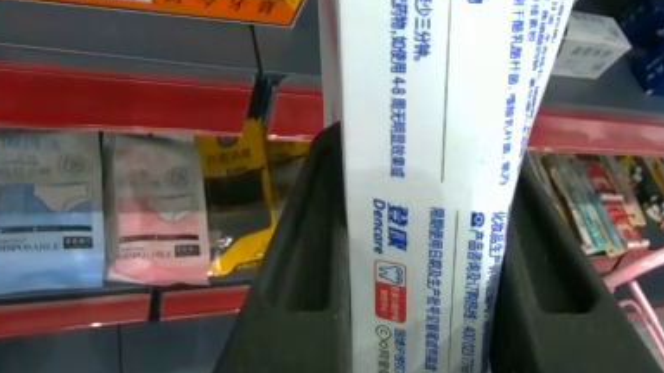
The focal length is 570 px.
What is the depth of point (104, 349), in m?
0.988
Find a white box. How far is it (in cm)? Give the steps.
Pixel: (597, 44)
Opposite edges: (588, 78), (597, 16)
Span in the image = sqrt((597 - 588)**2 + (78 - 16)**2) = 63 px
Physical span ~ 5.9 cm
Distance = focal length * physical span / span in the image = 570 * 5.9 / 63 = 53.4 cm
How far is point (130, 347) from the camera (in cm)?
100.6
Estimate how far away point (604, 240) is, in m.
1.076
